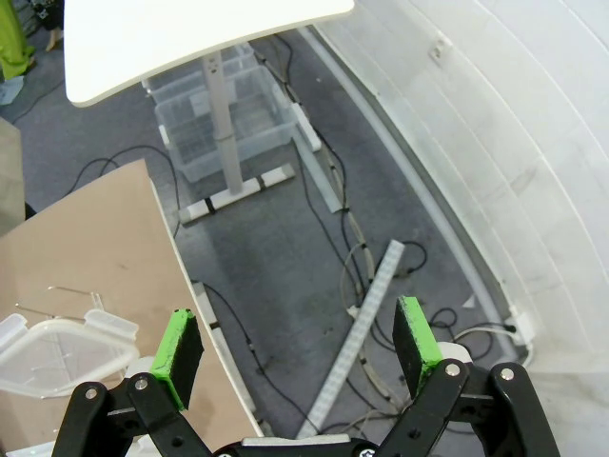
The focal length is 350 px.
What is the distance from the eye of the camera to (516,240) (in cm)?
107.9

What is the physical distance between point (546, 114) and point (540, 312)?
2.409 feet

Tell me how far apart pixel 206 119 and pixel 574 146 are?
143.0cm

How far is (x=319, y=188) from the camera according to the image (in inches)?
58.04

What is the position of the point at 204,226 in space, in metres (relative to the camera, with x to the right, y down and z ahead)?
(-0.422, -0.033, 1.357)

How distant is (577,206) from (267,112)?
1285mm

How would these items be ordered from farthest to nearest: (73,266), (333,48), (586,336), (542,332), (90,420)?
1. (333,48)
2. (542,332)
3. (586,336)
4. (73,266)
5. (90,420)

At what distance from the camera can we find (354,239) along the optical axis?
4.637 ft

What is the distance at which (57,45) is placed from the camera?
5.454ft

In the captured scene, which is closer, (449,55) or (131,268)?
(131,268)

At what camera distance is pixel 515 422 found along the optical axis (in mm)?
68

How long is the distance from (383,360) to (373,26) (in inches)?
52.66

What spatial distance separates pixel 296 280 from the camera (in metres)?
1.324

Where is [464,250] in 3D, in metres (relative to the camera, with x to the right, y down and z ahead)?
(0.679, 0.072, 1.397)

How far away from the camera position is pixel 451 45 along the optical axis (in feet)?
3.113

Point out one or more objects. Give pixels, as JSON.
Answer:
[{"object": "lids", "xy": [57, 353]}]

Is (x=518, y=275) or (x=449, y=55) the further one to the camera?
(x=518, y=275)

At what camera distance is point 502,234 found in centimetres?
113.1
